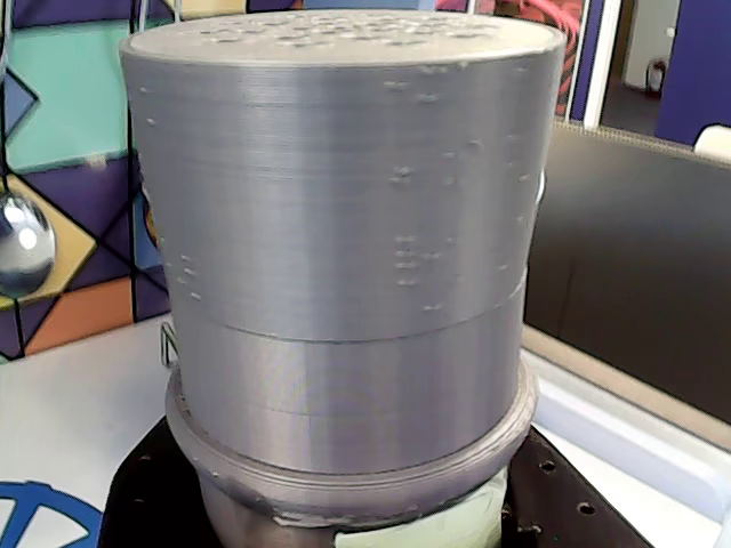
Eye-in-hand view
* **point (37,266) observed depth:** 25 centimeters
* **measured distance point (72,209) to point (139,247):** 3 centimeters
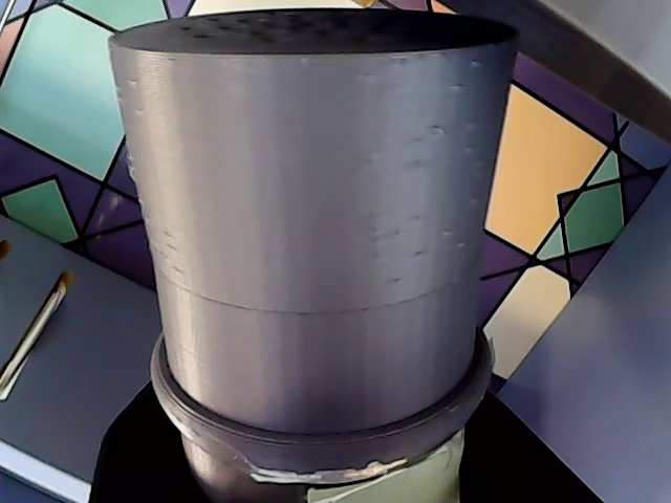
* **point (31,152) observed depth:** 22 centimeters
* **measured distance point (105,110) to point (571,237):** 17 centimeters
